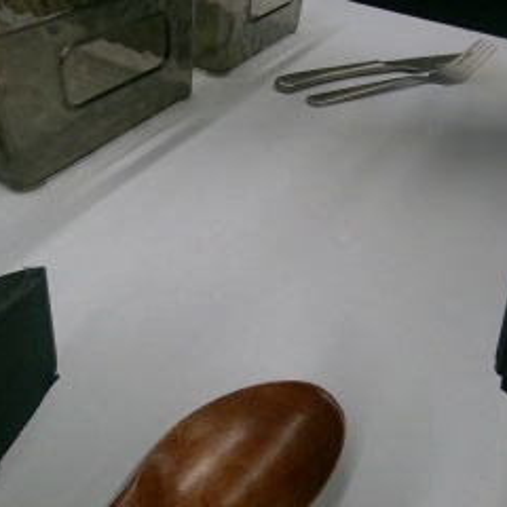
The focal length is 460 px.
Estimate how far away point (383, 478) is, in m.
0.150
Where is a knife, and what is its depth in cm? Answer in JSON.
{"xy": [294, 81], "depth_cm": 34.7}
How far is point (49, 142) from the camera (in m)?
0.228
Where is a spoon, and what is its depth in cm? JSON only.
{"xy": [248, 455], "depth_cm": 13.3}
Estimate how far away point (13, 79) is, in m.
0.195
